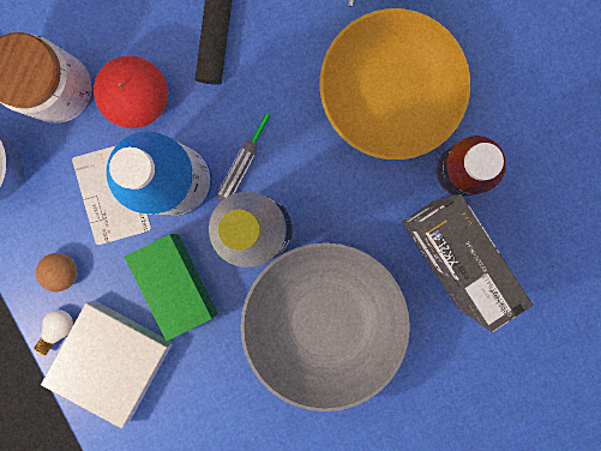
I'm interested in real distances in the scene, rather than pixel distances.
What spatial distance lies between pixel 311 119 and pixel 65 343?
308 millimetres

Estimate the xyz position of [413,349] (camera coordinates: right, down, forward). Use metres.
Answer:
(0.108, 0.119, 0.772)

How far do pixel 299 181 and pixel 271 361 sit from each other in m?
0.171

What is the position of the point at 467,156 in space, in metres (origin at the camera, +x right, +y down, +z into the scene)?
(0.135, -0.056, 0.651)

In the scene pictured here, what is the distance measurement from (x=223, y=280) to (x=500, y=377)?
0.924ft

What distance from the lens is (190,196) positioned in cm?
68.9

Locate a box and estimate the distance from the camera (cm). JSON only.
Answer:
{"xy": [107, 364], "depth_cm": 75.5}

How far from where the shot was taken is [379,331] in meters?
0.761

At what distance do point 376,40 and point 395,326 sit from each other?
0.269 m

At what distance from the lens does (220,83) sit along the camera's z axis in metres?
0.765

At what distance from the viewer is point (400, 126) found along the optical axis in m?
0.768

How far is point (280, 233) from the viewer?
64.7 centimetres

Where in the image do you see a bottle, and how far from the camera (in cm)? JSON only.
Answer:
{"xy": [472, 167], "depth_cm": 65.0}

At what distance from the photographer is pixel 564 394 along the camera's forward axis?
766 millimetres

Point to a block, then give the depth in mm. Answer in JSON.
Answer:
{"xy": [170, 286], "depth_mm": 741}

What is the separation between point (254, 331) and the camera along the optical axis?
2.459 ft

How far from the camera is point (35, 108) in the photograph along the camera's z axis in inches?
27.84
